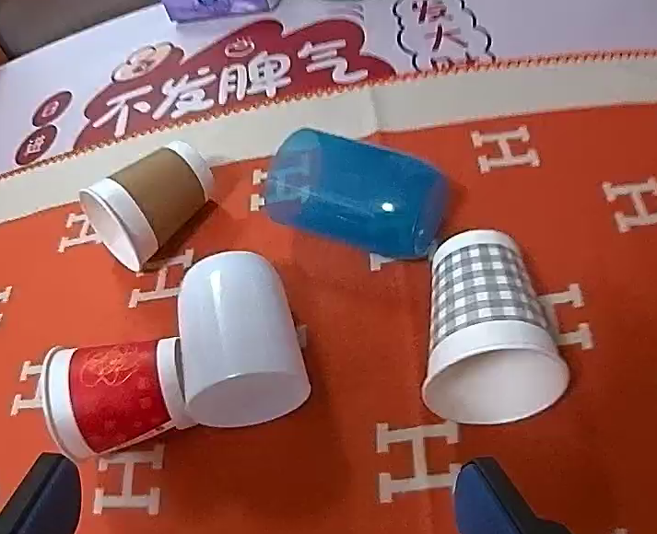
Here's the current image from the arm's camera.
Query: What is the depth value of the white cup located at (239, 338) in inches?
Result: 11.7 inches
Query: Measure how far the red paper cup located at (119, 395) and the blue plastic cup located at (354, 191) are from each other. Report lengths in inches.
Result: 7.3 inches
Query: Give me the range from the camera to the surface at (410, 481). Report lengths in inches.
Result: 11.3 inches
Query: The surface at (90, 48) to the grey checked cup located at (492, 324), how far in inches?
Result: 26.7 inches
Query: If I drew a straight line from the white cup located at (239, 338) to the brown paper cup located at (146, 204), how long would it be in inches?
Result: 5.6 inches
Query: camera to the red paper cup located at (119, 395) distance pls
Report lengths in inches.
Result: 11.4 inches
